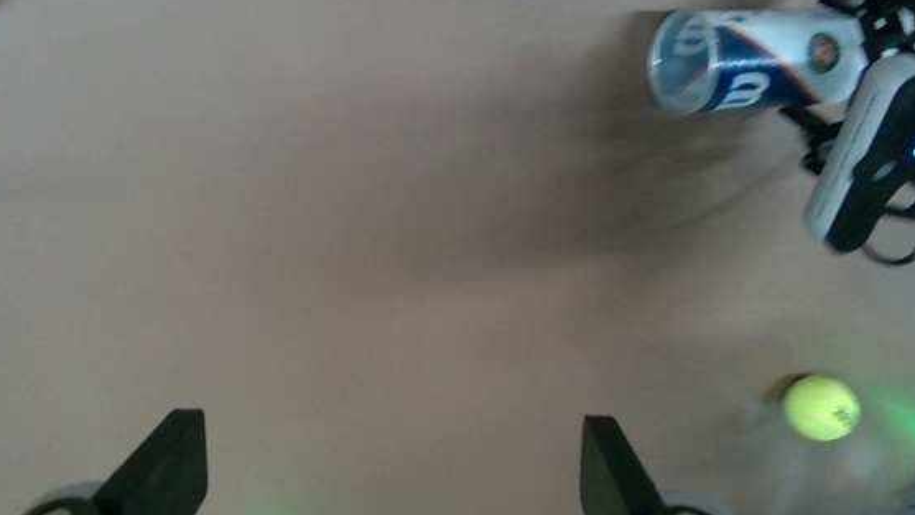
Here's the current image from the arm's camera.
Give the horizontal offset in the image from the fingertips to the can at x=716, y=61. right by 19.8 centimetres
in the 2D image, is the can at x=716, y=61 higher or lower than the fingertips higher
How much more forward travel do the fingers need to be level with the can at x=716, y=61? about 27.4 centimetres
